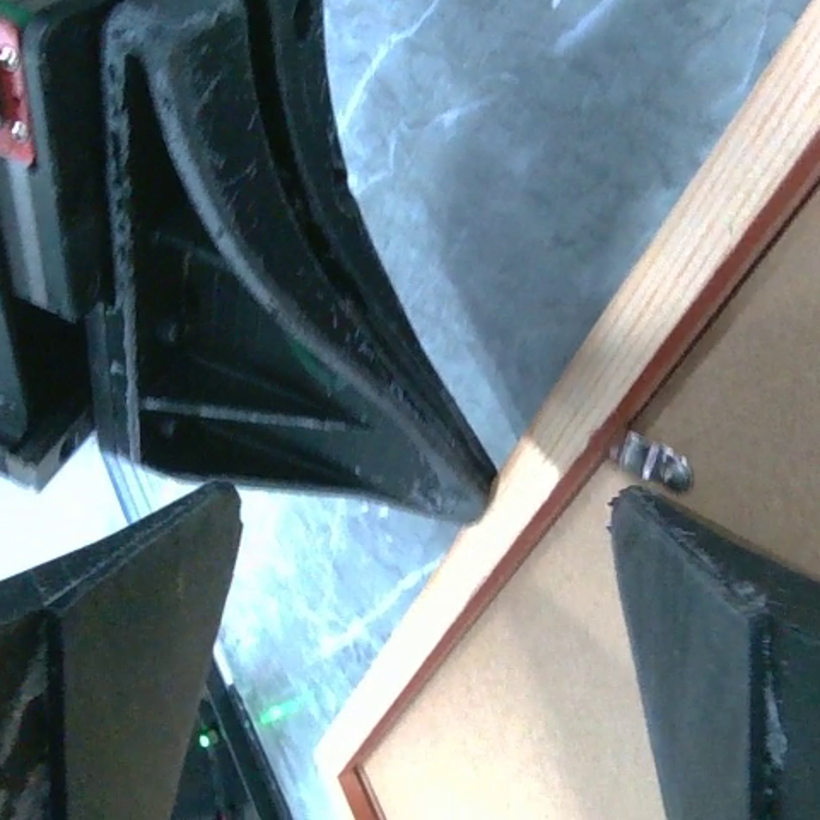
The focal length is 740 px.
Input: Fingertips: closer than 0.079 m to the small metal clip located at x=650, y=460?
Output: Yep.
